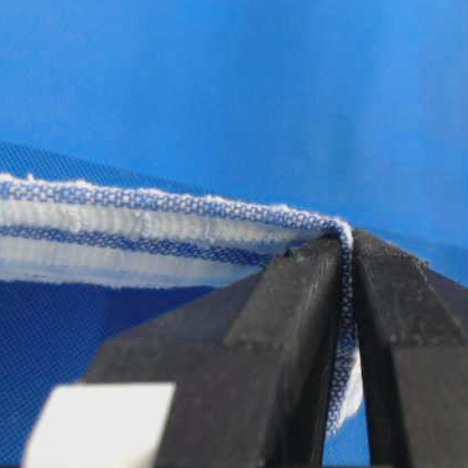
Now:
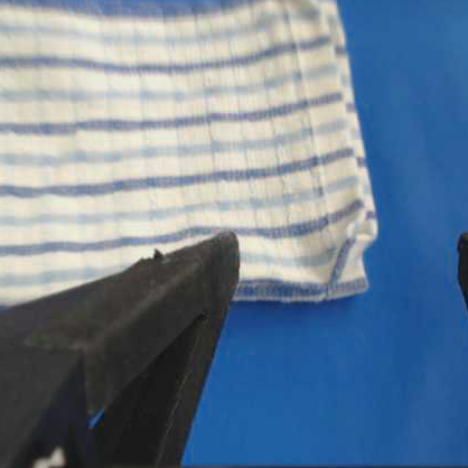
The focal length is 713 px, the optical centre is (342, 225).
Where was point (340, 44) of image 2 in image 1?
hidden
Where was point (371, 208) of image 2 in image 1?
out of view
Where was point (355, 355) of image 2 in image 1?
out of view
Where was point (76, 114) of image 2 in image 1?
out of view
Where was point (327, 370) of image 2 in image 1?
out of view
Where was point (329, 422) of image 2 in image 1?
out of view
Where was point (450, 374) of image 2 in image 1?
out of view
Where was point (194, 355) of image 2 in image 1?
on the gripper
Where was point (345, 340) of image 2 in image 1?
out of view
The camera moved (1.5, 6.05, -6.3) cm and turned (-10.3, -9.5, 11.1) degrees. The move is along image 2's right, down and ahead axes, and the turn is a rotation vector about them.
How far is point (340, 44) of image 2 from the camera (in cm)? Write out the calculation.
Same point in image 1: hidden, so can't triangulate
Depth by eye ~ 31.2 cm
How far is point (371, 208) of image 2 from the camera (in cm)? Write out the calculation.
Same point in image 1: out of view, so can't triangulate
Depth by eye ~ 29.2 cm
